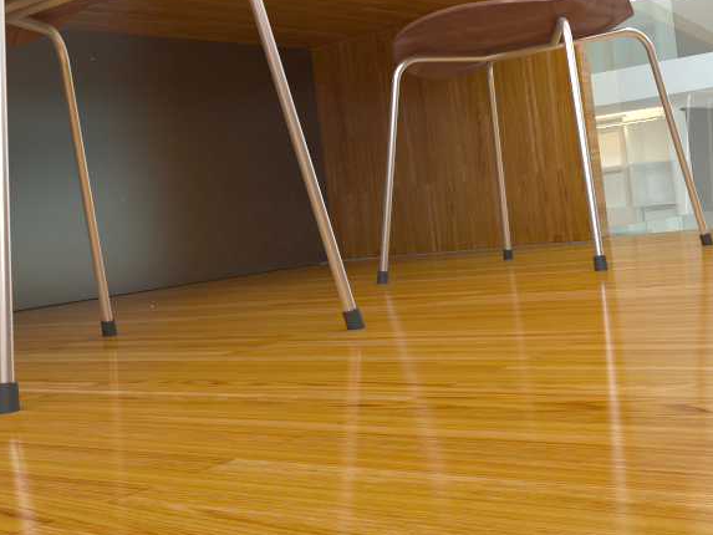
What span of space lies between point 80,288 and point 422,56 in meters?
0.88

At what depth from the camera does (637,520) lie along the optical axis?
1.21ft

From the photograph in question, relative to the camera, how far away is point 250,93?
105 inches

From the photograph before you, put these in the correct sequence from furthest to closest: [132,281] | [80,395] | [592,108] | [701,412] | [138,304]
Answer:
[592,108] → [132,281] → [138,304] → [80,395] → [701,412]

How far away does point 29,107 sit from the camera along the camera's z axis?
2.12 m

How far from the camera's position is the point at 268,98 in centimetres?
271

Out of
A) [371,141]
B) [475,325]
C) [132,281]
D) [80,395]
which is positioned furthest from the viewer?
[371,141]

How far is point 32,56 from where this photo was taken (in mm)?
2132

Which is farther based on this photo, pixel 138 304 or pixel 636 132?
pixel 636 132

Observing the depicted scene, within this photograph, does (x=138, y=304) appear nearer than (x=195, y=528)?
No

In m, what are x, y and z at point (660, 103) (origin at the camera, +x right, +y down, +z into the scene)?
(0.66, -0.36, 2.48)

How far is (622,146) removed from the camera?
2.53m

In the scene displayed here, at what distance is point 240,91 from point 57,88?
0.56 meters

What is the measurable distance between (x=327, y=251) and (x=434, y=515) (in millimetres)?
680

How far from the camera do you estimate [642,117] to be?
2499 mm

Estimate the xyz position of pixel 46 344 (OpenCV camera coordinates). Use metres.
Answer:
(-0.36, 0.09, 1.27)

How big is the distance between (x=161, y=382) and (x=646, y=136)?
189 cm

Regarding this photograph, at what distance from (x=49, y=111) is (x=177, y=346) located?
123 centimetres

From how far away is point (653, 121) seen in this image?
2.49m

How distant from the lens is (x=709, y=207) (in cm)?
245

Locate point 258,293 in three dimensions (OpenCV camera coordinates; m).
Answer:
(-0.16, 0.04, 1.84)

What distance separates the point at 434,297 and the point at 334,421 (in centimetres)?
76

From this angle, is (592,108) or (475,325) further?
(592,108)
